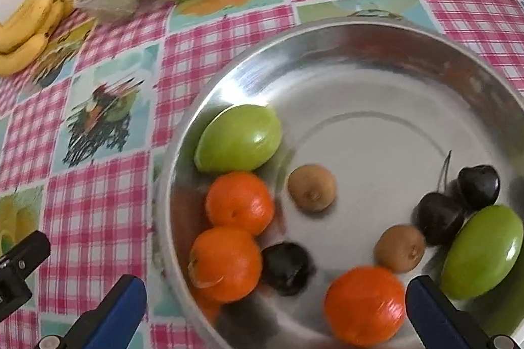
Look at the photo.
Sliding the small brown fruit at (399, 249) straight sideways out of the frame, which way is the longer trip, right or left?
left
Someone faces the lens and wants the green mango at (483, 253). Starting from the brown kiwi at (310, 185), which way should they reach, their right or left?
left
Suppose the robot spins its wrist half a turn around the camera's viewing axis. Would the small brown fruit at (399, 249) then appear left or right of the brown kiwi?
left
If you guide a person sharing the camera's view toward the green mango by clock directions, with 12 straight ahead, is it closer to 9 o'clock or 3 o'clock?
3 o'clock
